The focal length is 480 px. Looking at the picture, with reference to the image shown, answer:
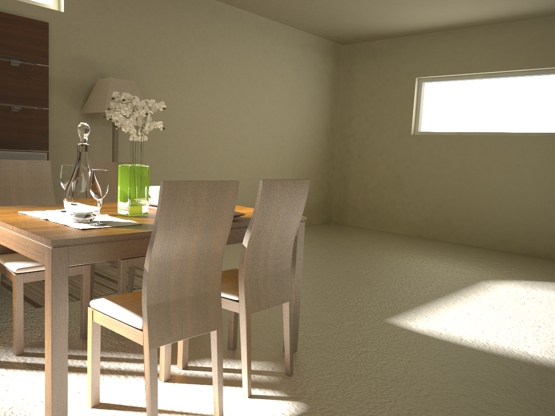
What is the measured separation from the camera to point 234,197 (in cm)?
192

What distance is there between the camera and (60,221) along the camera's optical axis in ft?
6.74

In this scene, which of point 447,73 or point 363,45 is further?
point 363,45

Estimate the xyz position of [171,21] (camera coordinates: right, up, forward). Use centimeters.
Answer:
(-123, 216, 556)

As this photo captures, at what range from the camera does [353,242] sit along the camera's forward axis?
6.49 m

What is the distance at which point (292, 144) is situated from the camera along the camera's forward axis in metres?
7.35

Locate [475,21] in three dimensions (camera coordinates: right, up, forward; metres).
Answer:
(2.58, 2.44, 6.28)

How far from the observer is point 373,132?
7688 mm

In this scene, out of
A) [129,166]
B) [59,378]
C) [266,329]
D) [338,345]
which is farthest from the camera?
[266,329]

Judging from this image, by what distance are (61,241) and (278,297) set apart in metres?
1.08

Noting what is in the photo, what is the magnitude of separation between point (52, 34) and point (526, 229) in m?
5.94

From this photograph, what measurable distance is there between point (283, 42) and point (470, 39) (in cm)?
259

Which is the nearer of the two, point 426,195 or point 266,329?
point 266,329

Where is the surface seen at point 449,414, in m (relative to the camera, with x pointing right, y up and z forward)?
(0.78, -0.94, 2.18)

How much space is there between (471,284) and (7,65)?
474cm

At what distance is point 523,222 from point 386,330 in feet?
13.0

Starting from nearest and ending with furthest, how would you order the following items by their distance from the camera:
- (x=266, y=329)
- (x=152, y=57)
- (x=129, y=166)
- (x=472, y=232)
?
(x=129, y=166) → (x=266, y=329) → (x=152, y=57) → (x=472, y=232)

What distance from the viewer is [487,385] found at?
249 centimetres

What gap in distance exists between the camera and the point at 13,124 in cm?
442

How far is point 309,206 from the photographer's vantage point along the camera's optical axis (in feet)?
25.7

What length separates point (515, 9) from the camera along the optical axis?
18.8 ft

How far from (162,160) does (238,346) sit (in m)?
3.37

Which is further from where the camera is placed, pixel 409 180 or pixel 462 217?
pixel 409 180
